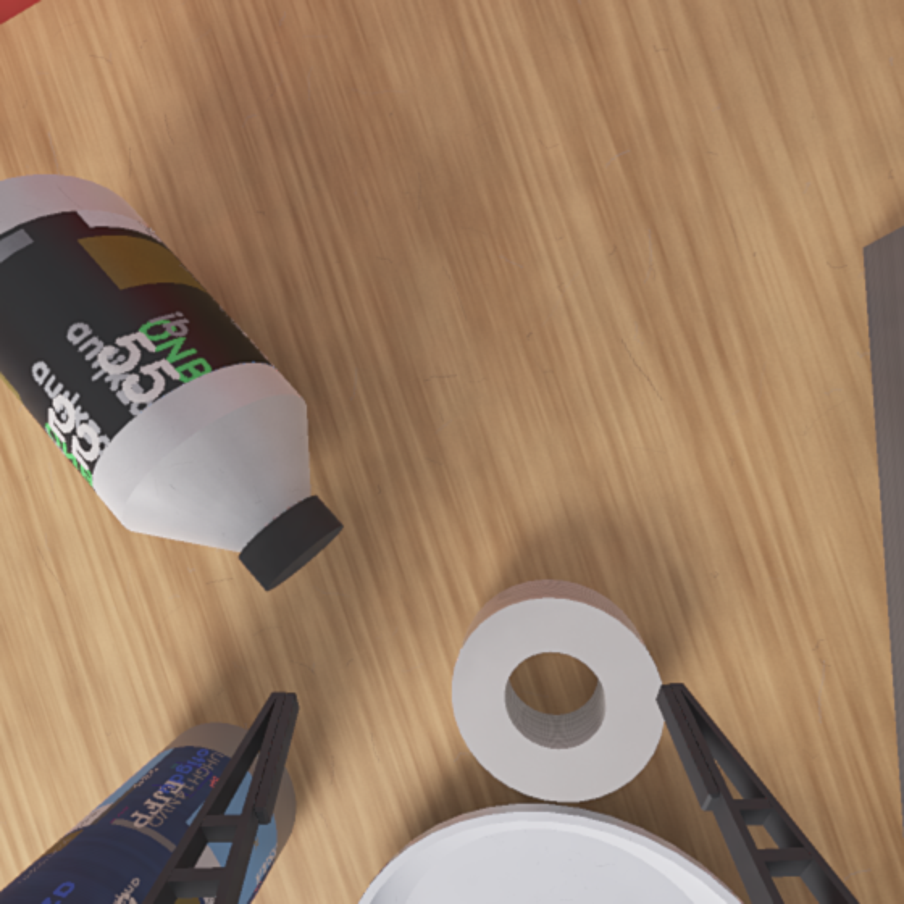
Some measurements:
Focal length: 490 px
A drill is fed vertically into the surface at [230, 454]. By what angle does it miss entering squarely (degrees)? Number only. 48
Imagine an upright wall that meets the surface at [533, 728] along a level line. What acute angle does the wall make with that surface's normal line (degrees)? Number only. 90
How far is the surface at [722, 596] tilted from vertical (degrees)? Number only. 90
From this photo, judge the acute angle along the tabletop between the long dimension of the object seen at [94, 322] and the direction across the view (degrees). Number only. 47
